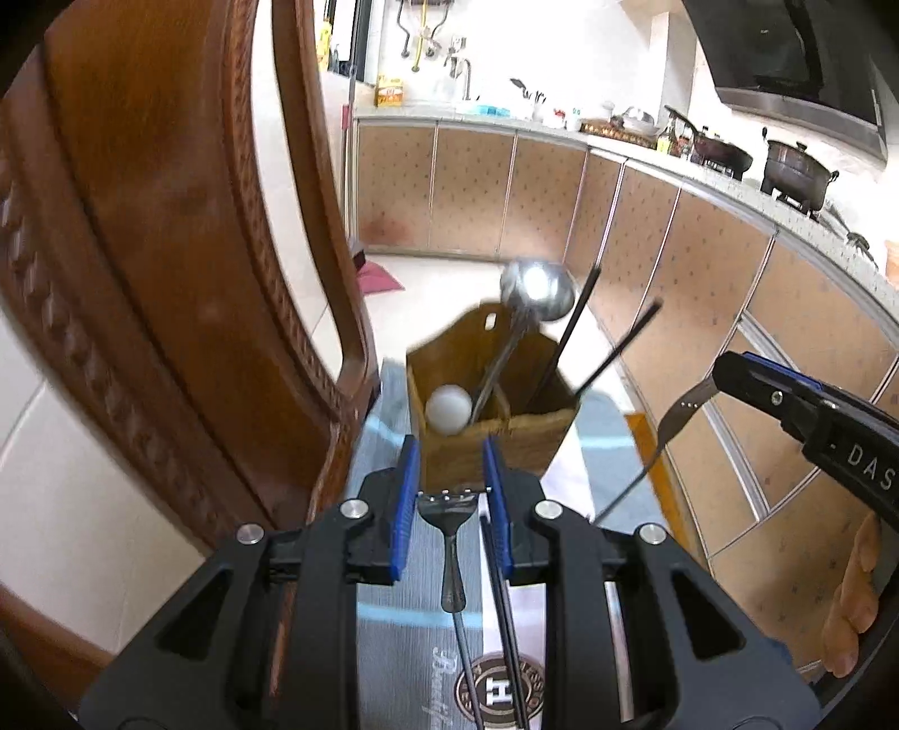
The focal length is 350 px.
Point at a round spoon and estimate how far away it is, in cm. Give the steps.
Pixel: (448, 408)
Endpoints: (430, 396), (468, 422)
Size in pixels = √((468 - 430)² + (422 - 396)²) = 46 px
Real size ≈ 3.5 cm
Depth = focal length × real size / size in pixels = 350 × 3.5 / 46 = 26.6 cm
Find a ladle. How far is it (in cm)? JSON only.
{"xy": [536, 283], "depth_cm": 27.3}
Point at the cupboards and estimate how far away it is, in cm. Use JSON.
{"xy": [702, 292], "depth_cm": 73.8}
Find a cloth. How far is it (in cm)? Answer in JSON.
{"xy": [405, 634], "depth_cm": 23.3}
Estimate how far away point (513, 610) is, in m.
0.254
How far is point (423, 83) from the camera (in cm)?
155.5
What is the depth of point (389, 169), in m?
1.491
